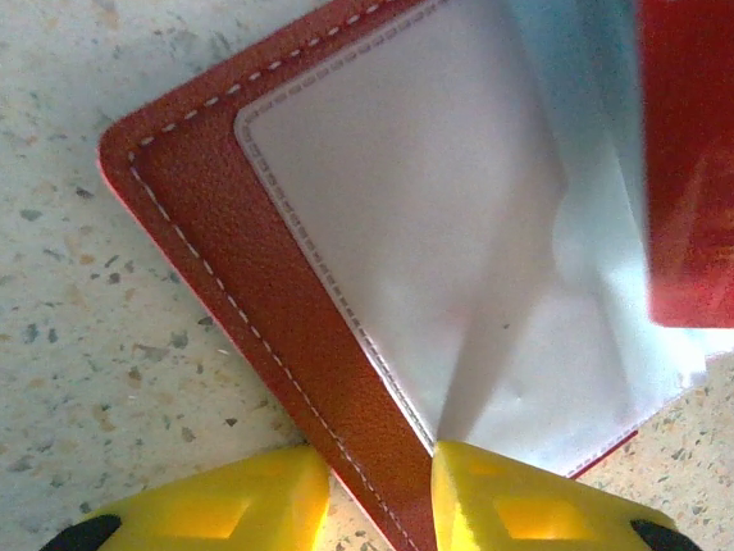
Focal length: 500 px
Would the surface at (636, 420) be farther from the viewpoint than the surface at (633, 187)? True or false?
true
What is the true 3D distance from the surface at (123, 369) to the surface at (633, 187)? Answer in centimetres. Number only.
9.3
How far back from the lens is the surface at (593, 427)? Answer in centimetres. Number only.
10.7
